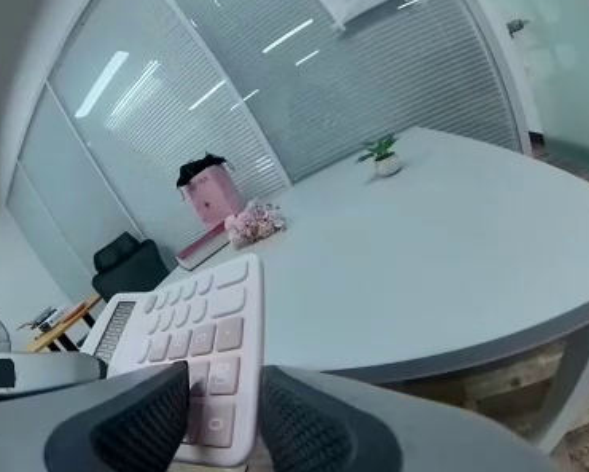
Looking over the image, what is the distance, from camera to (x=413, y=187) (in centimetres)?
49.6

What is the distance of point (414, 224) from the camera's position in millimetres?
378

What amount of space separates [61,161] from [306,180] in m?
1.973

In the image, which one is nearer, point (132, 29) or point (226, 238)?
point (226, 238)

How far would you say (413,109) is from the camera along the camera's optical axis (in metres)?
1.019

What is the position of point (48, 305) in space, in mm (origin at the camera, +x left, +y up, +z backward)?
(3114, -911, -1997)

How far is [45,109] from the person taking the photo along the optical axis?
3.755 ft

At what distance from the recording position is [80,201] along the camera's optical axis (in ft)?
4.881

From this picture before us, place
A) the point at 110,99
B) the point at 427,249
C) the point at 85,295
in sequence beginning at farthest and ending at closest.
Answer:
the point at 85,295
the point at 110,99
the point at 427,249

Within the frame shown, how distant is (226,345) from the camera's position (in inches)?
4.33

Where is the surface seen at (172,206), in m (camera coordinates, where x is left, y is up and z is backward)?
(0.753, 0.195, -1.375)

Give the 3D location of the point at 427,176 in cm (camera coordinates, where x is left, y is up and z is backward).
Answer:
(-28.6, 12.5, -51.0)

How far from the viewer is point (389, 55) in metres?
0.934

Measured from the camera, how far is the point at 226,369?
4.08 inches

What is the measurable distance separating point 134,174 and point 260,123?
0.900m

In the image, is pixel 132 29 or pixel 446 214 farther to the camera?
pixel 132 29

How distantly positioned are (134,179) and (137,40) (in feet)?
2.821

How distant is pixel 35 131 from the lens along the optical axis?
123.5 centimetres

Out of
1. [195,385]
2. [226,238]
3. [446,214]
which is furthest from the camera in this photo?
[226,238]

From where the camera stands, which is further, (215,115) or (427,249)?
(215,115)

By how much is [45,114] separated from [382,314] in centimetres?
247.8

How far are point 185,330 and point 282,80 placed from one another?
1.188m

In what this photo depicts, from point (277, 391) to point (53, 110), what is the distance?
7.677ft
